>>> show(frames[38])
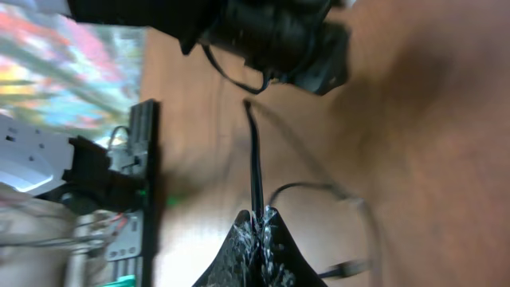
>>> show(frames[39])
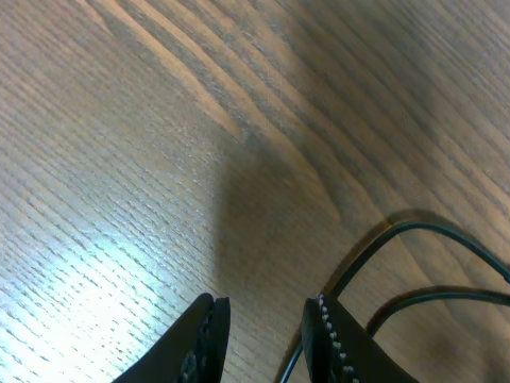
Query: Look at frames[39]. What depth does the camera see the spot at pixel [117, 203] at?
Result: Looks like 0.157 m.
